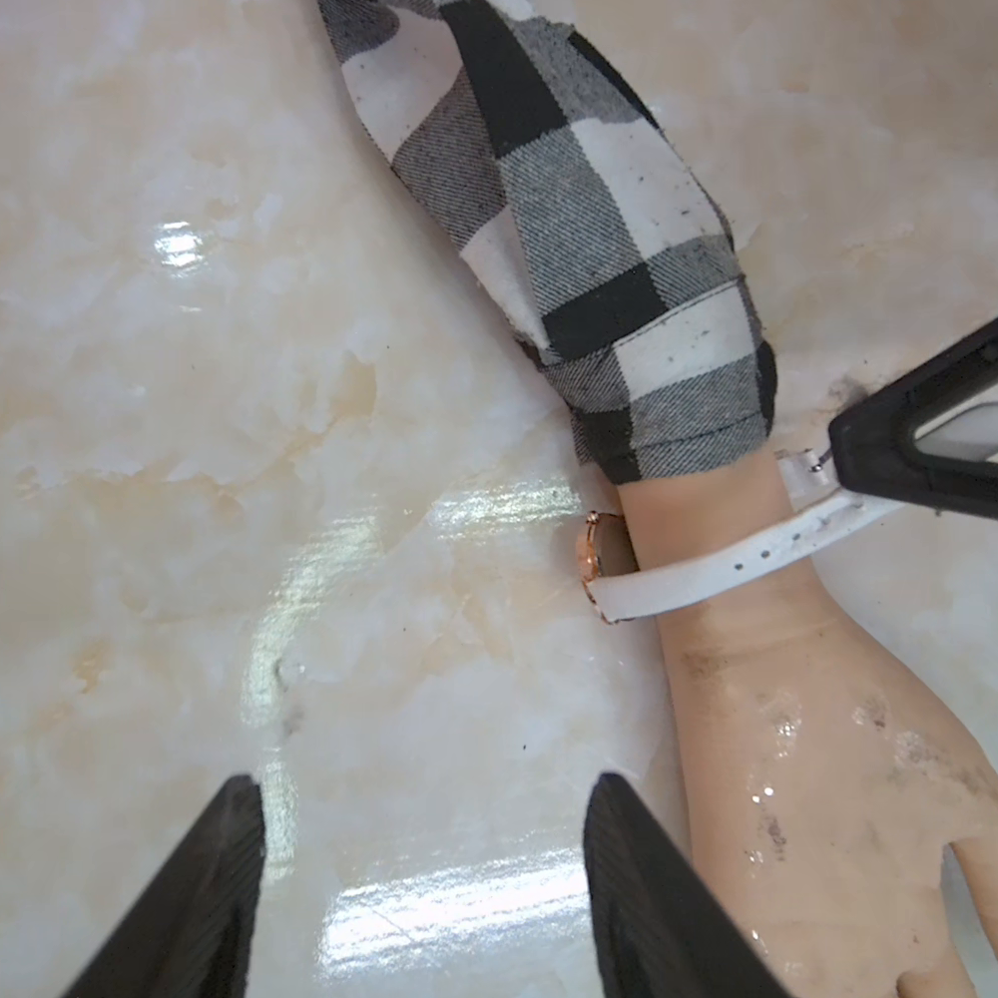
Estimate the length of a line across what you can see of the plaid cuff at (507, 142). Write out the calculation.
Actual size ≈ 6.4 cm
Endpoints: (413, 195), (622, 80)
Apparent size = sqrt((622 - 413)^2 + (195 - 80)^2) = 239 px
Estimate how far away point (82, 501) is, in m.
0.211
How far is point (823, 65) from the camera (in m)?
0.240
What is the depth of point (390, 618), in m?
0.209
